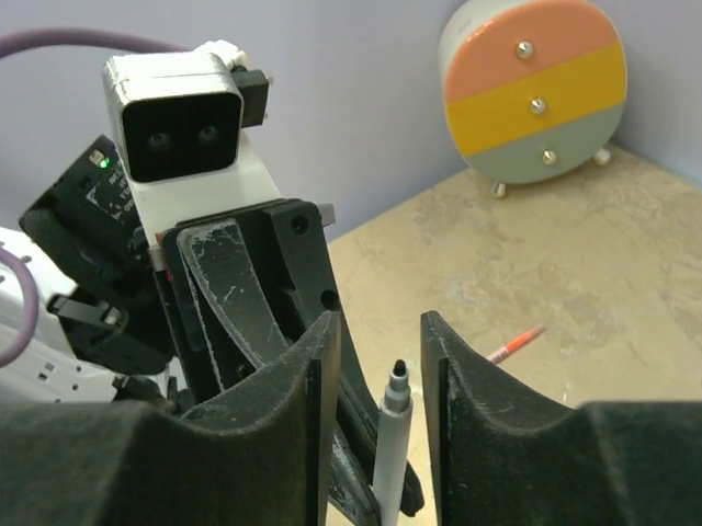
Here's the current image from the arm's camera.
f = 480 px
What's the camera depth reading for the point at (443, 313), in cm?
60.2

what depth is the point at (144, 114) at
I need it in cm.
16.0

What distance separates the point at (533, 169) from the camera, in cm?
65.7

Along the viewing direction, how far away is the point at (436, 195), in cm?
77.3

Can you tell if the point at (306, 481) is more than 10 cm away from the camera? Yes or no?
no

